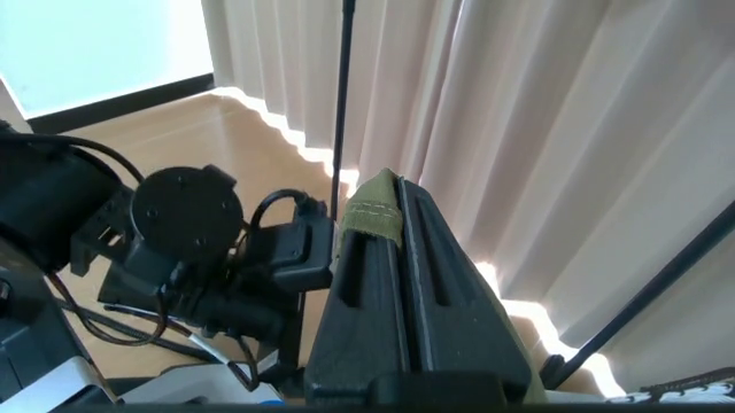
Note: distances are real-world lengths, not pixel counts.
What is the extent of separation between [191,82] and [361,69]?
3.985ft

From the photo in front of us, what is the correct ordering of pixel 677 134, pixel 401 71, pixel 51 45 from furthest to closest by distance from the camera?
pixel 51 45 → pixel 401 71 → pixel 677 134

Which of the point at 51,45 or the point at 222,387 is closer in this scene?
the point at 222,387

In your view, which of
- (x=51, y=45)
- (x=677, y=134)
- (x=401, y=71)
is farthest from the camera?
(x=51, y=45)

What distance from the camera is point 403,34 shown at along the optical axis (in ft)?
3.103

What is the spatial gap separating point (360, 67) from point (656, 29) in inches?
28.98

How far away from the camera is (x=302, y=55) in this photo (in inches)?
49.94

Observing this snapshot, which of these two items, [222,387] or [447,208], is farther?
[447,208]

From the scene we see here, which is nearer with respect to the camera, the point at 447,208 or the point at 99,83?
the point at 447,208

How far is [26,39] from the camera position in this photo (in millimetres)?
1484

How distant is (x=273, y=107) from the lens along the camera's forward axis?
1584 millimetres

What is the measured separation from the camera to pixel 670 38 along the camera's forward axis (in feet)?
2.065

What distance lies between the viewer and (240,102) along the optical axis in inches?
68.34

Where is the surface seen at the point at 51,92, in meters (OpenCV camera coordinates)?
(-1.401, -0.509, 1.627)

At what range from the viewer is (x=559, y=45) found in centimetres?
73.8

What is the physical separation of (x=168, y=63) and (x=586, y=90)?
6.306ft

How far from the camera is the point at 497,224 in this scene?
1101mm

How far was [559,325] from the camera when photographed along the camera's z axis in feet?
3.550

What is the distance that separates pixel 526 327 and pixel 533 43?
78.0cm

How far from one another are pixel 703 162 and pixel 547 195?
325 millimetres

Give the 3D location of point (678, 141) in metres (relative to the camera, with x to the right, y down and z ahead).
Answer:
(0.585, -0.121, 0.684)

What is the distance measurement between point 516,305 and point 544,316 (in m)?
0.085

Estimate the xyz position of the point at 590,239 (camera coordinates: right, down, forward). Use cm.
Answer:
(56.2, 8.2, 91.8)
